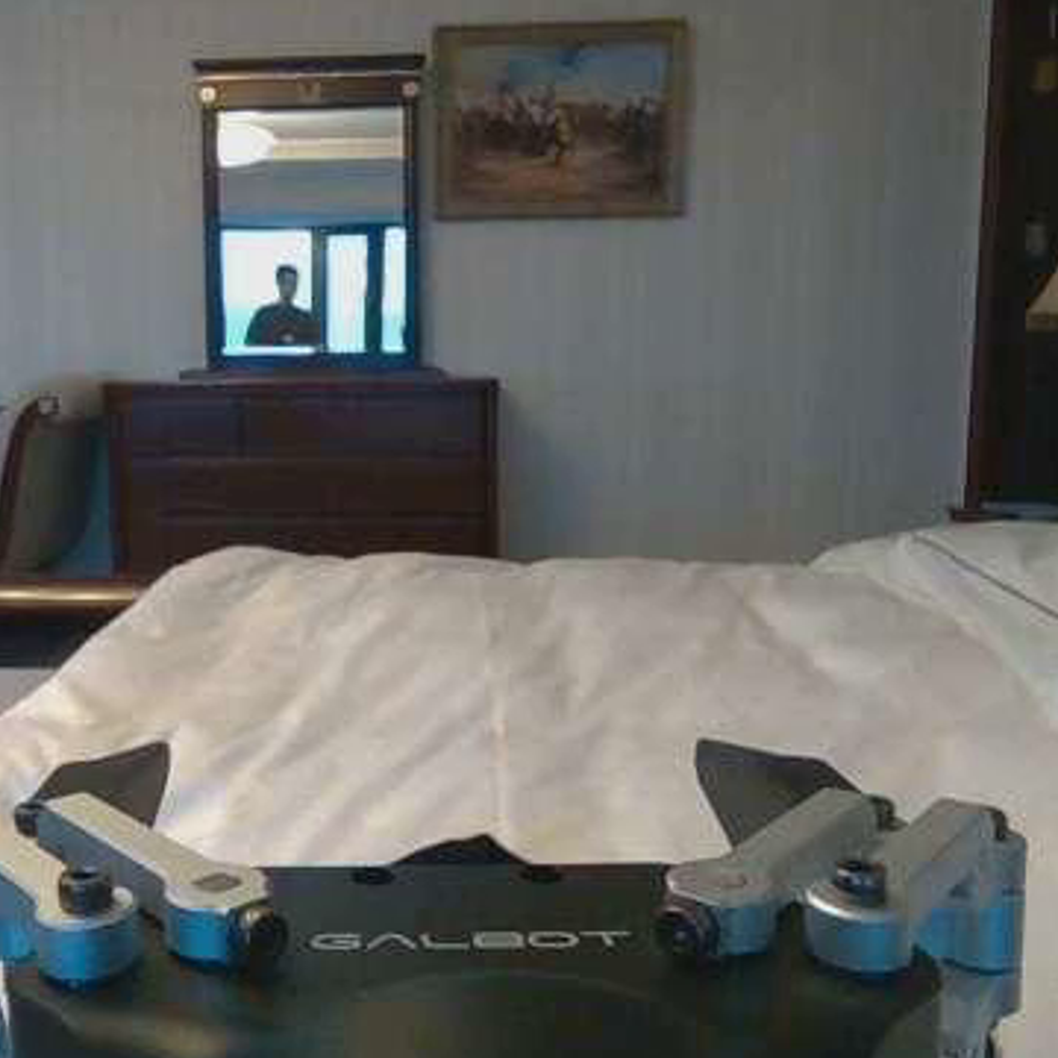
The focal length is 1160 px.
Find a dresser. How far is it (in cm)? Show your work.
Position in the image: (286, 462)
Opposite edges: (112, 480), (496, 456)
Size in the image = sqrt((496 - 112)**2 + (480 - 456)**2) = 385 px
Physical size ~ 112.5 cm
Distance = focal length * physical size / size in the image = 1160 * 112.5 / 385 = 339.0 cm
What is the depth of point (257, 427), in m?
3.369
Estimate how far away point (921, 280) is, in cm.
369.1
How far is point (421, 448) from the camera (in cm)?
334.5
